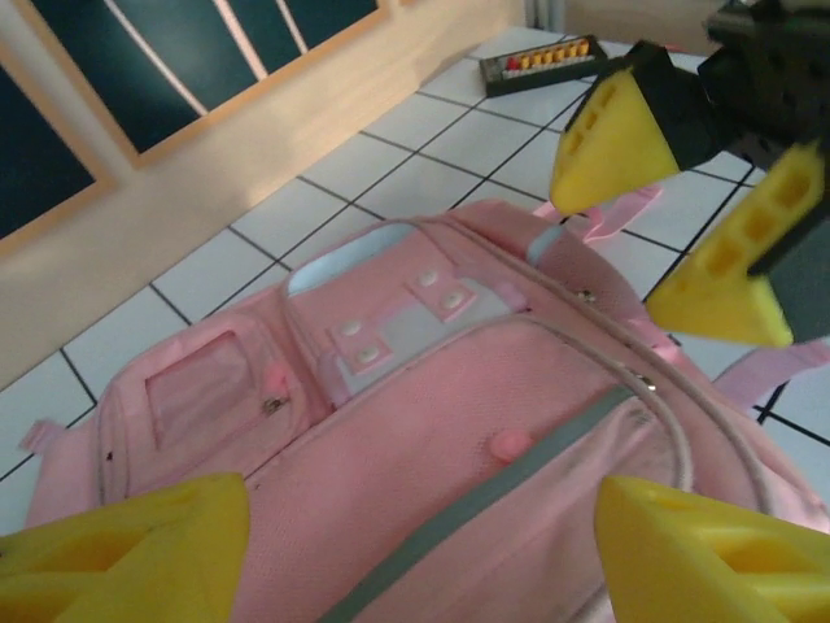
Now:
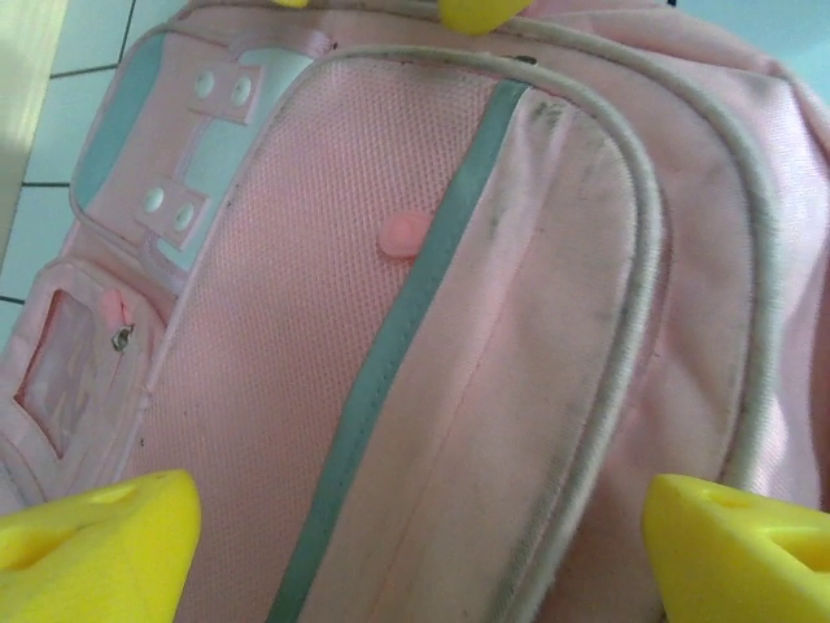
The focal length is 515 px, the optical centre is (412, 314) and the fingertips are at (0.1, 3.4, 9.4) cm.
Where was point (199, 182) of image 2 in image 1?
[390, 337]
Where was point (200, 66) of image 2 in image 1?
[430, 264]
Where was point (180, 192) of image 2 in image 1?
[373, 335]
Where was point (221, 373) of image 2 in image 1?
[338, 471]
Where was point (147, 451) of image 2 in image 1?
[259, 494]
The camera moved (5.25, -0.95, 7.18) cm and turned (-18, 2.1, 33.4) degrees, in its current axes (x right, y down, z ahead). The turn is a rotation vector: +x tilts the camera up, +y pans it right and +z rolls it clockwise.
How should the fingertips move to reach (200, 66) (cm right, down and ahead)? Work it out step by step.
In image 1: (430, 264)
Lens distortion: small
Without the rotation = (430, 264) rotated by (18, -2.1, -33.4) degrees = (331, 103)
Disparity in x = 331 - 200 = 131 px
Pixels from centre = 331 - 412 = -81 px
Depth = (focal length * move right - pixels from centre * move ahead) / disparity = (515 * 5.25 - (-81) * 7.18) / 131 = (2703.75 - (-581.58)) / 131 = 3285.33 / 131 = 25.1 cm
Right of the camera ~ -10.4 cm
Down from the camera ~ -12.2 cm
Offset = (right, down, depth) - fingertips = (-10.4, -12.2, 25.1) - (0.1, 3.4, 9.4) = (-10.5, -15.6, 15.7) cm
Is that point where the fingertips would close? no
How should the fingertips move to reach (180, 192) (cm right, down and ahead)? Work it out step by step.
In image 1: (373, 335)
Lens distortion: small
Without the rotation = (373, 335) rotated by (18, -2.1, -33.4) degrees = (325, 203)
Disparity in x = 325 - 180 = 145 px
Pixels from centre = 325 - 412 = -87 px
Depth = (focal length * move right - pixels from centre * move ahead) / disparity = (515 * 5.25 - (-87) * 7.18) / 145 = (2703.75 - (-624.66)) / 145 = 3328.41 / 145 = 23.0 cm
Right of the camera = (x - centre x) * depth / focal length = (180 - 412) * 23.0 / 515 = -10.4 cm
Down from the camera = (y - centre y) * depth / focal length = (192 - 314) * 23.0 / 515 = -5.4 cm
Offset = (right, down, depth) - fingertips = (-10.4, -5.4, 23.0) - (0.1, 3.4, 9.4) = (-10.5, -8.8, 13.6) cm
Is that point where the fingertips would close? no
